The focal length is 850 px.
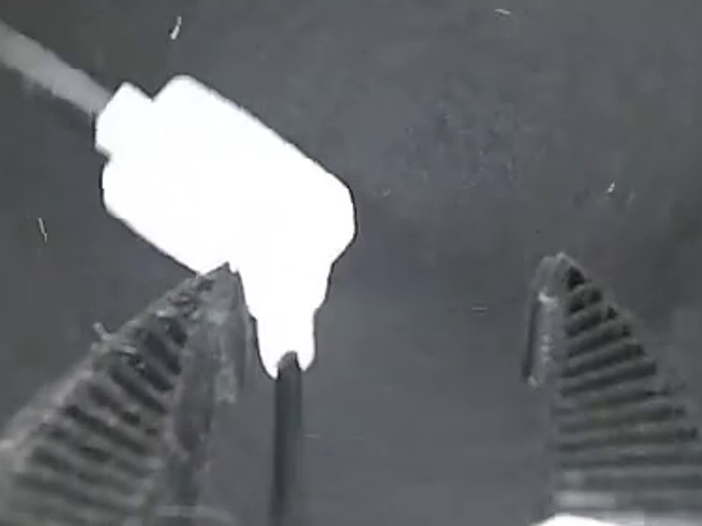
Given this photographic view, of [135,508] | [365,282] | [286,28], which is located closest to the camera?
[135,508]

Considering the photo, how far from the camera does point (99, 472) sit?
90mm

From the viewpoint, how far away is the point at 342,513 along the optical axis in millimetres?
232

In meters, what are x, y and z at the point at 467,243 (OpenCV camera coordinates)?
(0.027, -0.005, 0.200)

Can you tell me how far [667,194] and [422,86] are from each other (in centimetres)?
6.3

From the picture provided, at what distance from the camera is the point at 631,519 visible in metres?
0.088

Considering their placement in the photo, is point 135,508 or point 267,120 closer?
point 135,508

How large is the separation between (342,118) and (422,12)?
0.029 m

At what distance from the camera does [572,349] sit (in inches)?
4.29

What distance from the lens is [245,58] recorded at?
0.581 feet

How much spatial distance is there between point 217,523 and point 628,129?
143mm

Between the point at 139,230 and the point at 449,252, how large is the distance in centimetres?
7.2

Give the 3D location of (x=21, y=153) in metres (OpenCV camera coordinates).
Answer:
(-0.073, -0.024, 0.183)

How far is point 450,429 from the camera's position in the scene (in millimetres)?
223

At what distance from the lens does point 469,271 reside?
204 millimetres

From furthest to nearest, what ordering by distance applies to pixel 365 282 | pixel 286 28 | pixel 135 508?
pixel 365 282 → pixel 286 28 → pixel 135 508

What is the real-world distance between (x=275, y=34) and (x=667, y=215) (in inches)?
3.93

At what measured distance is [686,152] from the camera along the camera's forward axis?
194mm

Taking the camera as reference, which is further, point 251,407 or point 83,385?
point 251,407

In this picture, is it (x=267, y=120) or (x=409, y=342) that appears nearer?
(x=267, y=120)

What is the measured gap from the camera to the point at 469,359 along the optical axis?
21.4 centimetres

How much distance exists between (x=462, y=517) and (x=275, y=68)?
131 millimetres

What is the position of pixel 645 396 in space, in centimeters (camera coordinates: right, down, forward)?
(3.3, 1.5, 10.1)
